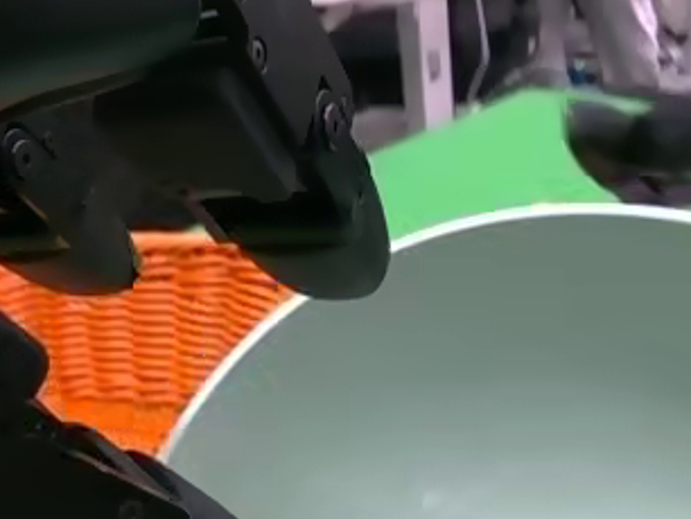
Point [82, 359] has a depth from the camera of 45.6 cm.
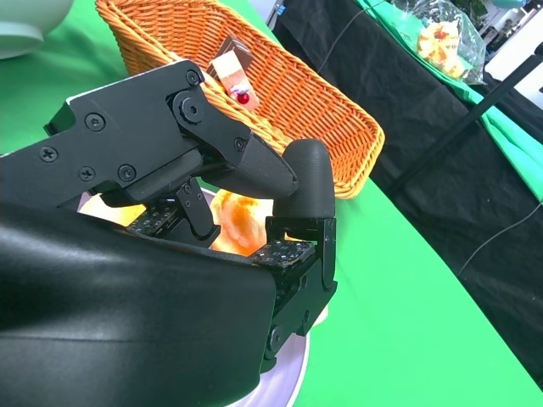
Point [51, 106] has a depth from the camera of 30.1 cm.
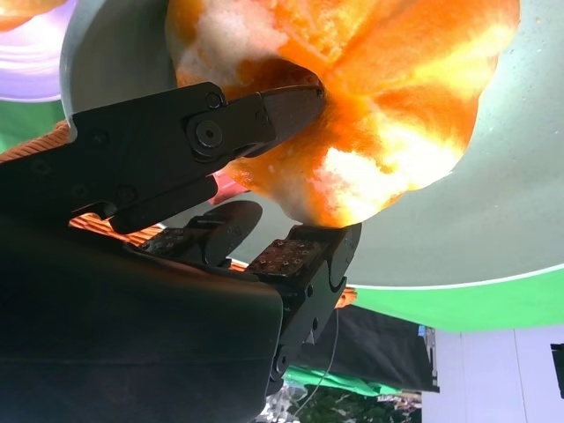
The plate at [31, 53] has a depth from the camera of 21.5 cm.
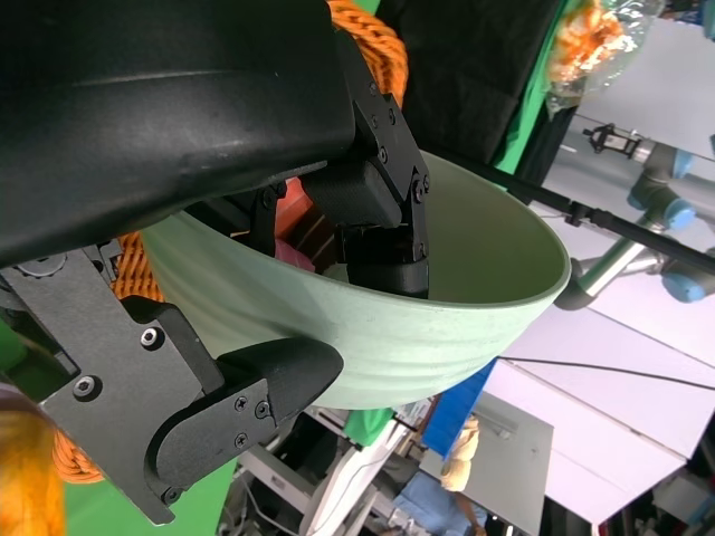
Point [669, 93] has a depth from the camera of 138.8 cm.
